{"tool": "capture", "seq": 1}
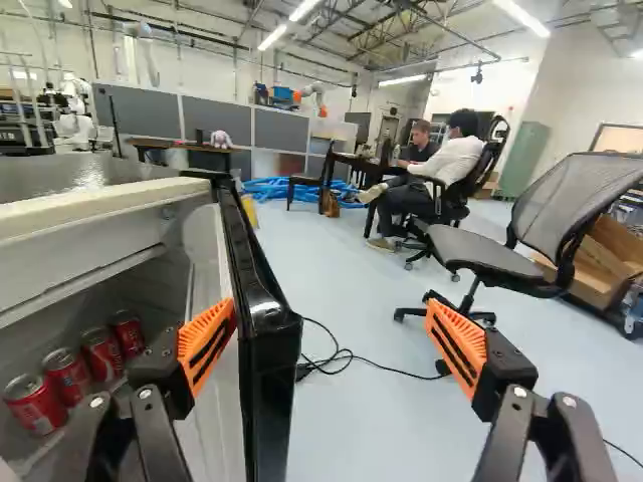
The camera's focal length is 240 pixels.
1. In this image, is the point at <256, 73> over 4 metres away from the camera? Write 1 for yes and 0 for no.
1
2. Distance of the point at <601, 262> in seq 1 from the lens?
1.76 metres
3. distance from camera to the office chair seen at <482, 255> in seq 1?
1.05 metres
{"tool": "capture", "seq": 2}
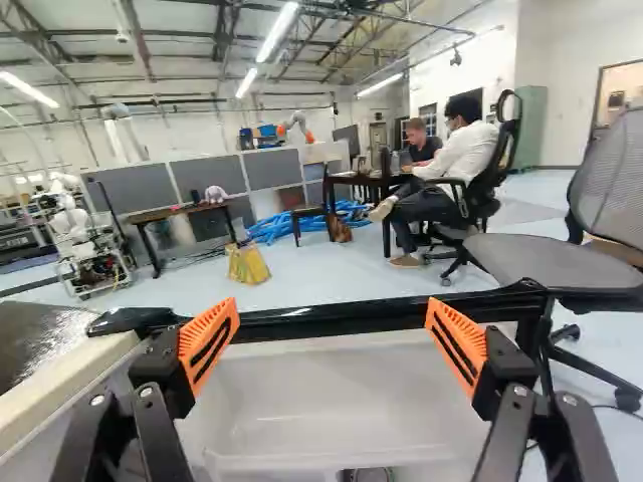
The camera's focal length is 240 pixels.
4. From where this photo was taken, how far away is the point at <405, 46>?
6.13 metres
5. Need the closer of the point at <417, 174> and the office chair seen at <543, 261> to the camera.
The office chair seen at <543, 261>
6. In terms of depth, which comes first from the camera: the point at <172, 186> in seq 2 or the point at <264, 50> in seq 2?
The point at <172, 186> in seq 2
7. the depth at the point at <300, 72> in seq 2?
6.48 metres
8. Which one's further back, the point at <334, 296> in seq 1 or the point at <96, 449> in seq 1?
The point at <334, 296> in seq 1
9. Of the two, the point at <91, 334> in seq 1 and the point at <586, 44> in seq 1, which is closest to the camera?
The point at <91, 334> in seq 1
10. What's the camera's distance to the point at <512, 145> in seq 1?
5.49 metres
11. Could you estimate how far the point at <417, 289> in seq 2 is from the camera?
1.78 metres
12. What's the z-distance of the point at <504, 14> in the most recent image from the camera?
4.52 metres
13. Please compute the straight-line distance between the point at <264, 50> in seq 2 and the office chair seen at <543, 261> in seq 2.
5.96 metres
